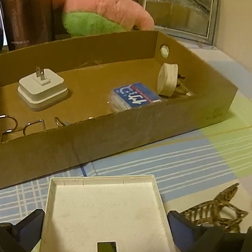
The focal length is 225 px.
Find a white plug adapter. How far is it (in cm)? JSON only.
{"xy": [42, 90], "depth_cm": 29.0}
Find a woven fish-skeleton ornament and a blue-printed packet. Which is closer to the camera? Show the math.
Woven fish-skeleton ornament: at (214, 213), depth ≈ 19.2 cm
Blue-printed packet: at (137, 97), depth ≈ 27.9 cm
Comparison: 19.2 < 27.9
Answer: woven fish-skeleton ornament
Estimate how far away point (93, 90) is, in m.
0.339
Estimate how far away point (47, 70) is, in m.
0.320
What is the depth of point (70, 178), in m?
0.175
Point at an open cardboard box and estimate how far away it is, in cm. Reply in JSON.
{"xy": [100, 145], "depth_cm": 23.5}
